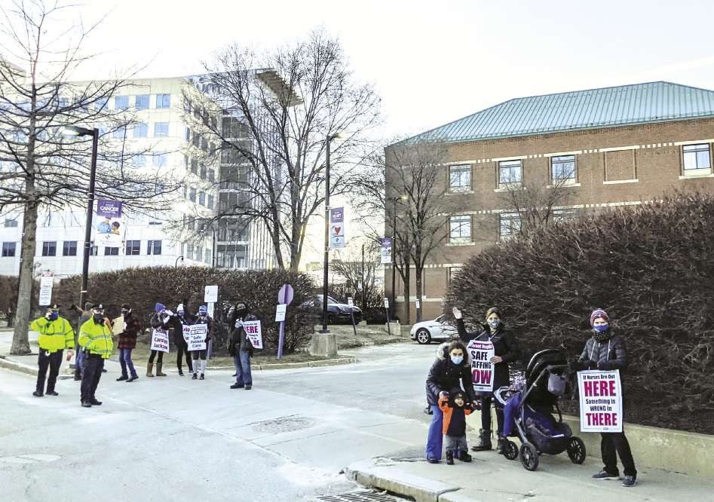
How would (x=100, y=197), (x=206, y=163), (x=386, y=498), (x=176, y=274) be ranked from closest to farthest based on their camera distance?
(x=386, y=498) → (x=100, y=197) → (x=176, y=274) → (x=206, y=163)

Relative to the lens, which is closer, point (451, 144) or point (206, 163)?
point (206, 163)

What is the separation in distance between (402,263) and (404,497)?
32260 mm

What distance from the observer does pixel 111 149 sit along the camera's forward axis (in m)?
20.9

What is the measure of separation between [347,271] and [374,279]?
114 inches

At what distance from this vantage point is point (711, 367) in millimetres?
5941

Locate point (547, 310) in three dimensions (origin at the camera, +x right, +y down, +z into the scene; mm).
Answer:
(2548, 801, 7625)

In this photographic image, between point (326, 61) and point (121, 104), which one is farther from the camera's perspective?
point (121, 104)

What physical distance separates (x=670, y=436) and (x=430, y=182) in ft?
98.7

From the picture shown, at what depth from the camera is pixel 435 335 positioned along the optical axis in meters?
27.2

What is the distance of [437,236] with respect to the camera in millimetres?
40156

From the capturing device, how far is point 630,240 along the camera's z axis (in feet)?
21.8

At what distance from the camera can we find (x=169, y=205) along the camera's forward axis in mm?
21000

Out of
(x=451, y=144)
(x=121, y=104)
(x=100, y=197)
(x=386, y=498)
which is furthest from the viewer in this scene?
(x=121, y=104)

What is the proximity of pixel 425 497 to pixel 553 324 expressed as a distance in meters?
3.13

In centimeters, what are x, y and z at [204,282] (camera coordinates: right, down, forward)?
(-549, 113, 2058)

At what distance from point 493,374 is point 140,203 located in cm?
1536

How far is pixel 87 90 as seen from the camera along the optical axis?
59.5 feet

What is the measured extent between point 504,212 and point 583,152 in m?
8.73

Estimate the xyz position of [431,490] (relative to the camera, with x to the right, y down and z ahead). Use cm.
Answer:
(73, 234, 557)

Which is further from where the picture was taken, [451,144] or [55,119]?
[451,144]

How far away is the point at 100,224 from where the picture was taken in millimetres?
15219

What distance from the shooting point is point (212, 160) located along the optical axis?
27.6m
